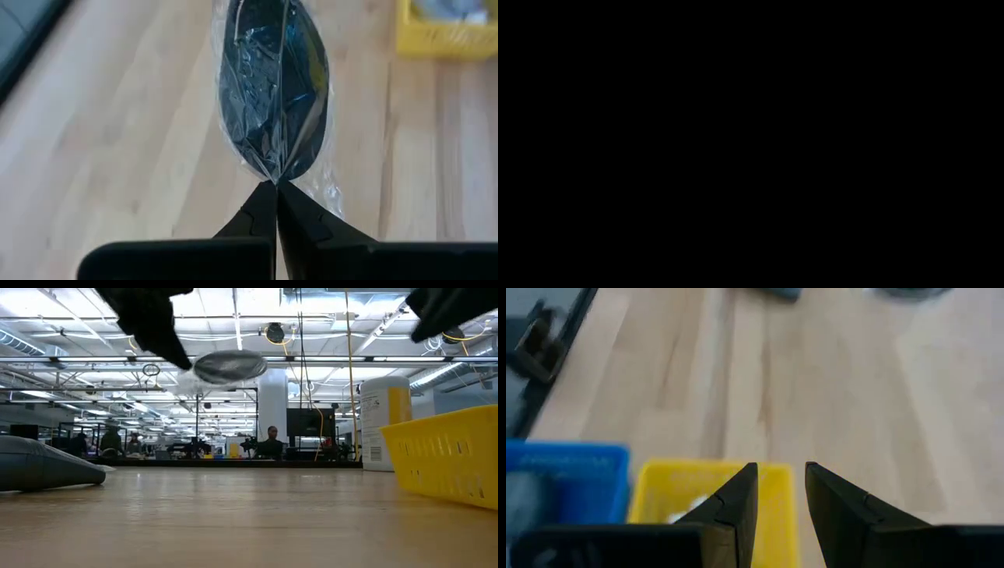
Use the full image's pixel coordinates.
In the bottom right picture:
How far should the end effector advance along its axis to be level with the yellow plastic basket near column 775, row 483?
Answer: about 3.2 inches
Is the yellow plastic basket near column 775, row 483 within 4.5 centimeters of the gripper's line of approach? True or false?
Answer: false
